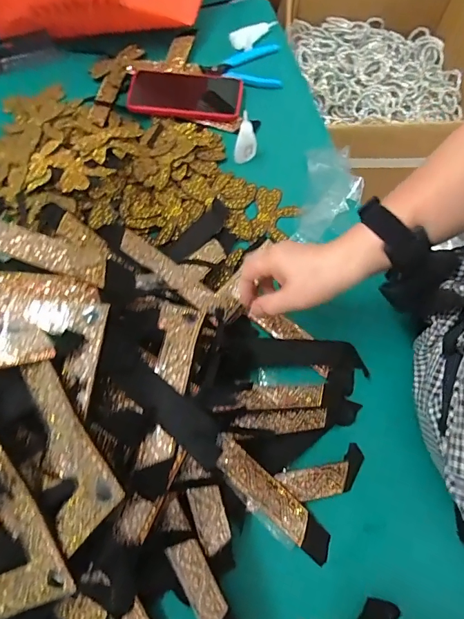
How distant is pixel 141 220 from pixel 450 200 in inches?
14.28

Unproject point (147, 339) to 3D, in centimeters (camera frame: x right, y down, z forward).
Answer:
(-7.7, 2.7, 36.0)

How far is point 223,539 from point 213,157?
1.542 ft

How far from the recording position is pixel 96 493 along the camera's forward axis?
11.28 inches

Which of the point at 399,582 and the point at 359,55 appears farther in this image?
the point at 359,55

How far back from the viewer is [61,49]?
2.067 ft

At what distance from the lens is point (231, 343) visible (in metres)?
0.456

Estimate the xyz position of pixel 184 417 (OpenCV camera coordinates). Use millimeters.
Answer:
(-38, 85, 312)

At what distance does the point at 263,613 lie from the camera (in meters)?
0.369

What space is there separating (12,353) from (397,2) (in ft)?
3.453

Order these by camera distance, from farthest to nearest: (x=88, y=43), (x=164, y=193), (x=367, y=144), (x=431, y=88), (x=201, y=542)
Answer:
(x=431, y=88) > (x=367, y=144) > (x=88, y=43) > (x=164, y=193) > (x=201, y=542)

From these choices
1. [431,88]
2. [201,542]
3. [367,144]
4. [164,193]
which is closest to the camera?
[201,542]

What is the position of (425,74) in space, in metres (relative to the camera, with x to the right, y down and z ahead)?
(0.419, -0.509, 0.859)

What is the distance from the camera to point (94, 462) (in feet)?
0.944

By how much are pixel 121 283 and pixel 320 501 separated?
0.301m

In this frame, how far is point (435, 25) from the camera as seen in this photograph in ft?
3.050

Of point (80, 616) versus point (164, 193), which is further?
point (164, 193)

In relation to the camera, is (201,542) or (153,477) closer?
(153,477)

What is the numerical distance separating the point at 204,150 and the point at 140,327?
0.312 metres

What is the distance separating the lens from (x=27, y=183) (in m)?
0.517

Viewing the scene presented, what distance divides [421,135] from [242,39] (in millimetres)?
335

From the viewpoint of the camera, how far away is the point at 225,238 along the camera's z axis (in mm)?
520

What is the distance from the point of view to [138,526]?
0.320 metres
